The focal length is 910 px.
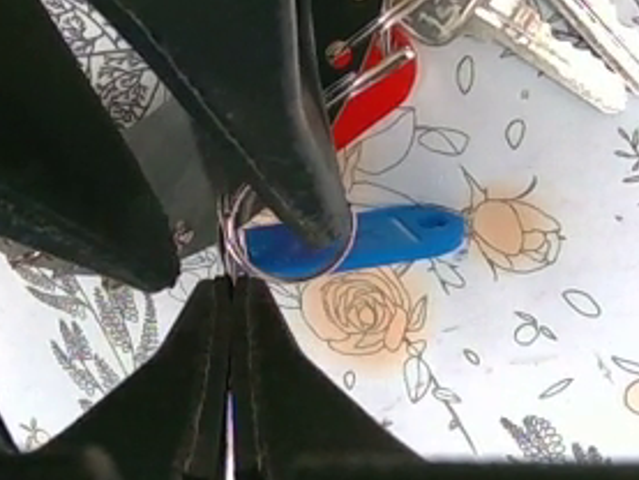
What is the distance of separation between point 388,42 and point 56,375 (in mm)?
132

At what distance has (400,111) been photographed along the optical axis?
189 millimetres

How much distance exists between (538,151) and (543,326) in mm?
40

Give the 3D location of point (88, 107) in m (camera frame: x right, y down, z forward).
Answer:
(-0.032, -0.019, 0.124)

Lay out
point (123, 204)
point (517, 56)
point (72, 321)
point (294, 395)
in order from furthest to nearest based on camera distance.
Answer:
point (72, 321), point (517, 56), point (123, 204), point (294, 395)

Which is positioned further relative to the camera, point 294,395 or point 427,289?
point 427,289

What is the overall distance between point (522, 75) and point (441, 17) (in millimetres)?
20

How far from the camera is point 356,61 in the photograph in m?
0.167

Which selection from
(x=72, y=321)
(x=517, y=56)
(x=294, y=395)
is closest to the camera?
(x=294, y=395)

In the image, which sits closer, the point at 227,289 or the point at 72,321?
the point at 227,289

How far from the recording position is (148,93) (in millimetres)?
201

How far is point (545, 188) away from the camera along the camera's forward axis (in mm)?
188

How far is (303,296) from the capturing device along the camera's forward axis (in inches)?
8.39

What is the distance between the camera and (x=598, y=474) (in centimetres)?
3.5

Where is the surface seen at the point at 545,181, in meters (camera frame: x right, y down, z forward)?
(0.046, -0.012, 0.188)

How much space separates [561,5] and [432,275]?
0.064 meters

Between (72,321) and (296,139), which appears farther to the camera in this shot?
(72,321)

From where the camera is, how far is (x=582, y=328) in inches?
7.83

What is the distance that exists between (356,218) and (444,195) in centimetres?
1.9

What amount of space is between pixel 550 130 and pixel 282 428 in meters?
0.115

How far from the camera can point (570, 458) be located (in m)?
0.213

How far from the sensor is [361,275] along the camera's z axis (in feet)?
0.679

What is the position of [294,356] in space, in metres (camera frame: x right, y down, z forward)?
(-0.003, 0.014, 0.109)
